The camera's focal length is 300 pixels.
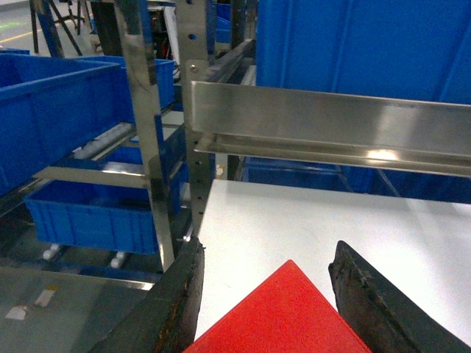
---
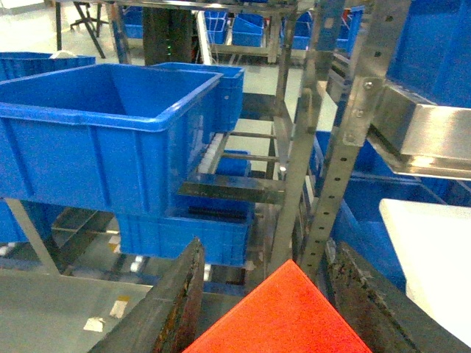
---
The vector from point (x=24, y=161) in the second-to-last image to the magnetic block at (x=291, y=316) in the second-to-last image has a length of 25.2 inches.
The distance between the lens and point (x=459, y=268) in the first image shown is 15.8 inches.
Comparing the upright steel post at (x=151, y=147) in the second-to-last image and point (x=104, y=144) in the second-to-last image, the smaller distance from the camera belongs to the upright steel post at (x=151, y=147) in the second-to-last image.
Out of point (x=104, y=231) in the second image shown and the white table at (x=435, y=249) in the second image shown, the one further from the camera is point (x=104, y=231) in the second image shown.
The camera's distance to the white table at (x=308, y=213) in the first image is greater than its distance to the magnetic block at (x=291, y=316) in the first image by 15.9 inches.
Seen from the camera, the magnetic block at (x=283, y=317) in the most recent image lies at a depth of 2.7 inches.
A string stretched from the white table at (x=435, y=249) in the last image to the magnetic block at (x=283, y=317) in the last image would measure 17.8 inches.
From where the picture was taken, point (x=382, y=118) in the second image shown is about 19.3 inches away.
